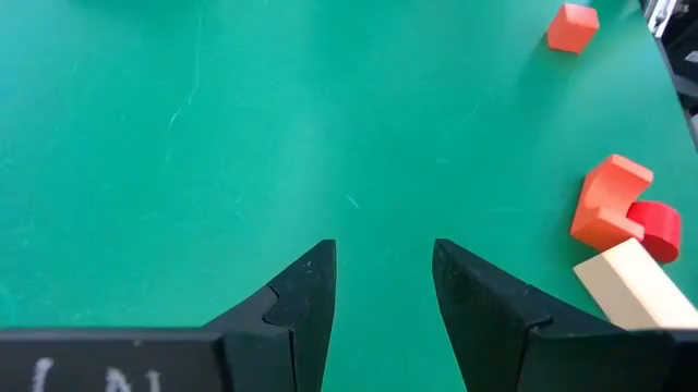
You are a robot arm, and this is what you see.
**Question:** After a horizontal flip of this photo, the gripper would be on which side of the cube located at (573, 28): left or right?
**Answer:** right

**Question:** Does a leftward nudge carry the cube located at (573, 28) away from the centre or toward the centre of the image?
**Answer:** toward the centre

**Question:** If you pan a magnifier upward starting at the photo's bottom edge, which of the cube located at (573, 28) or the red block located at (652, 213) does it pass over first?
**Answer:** the red block

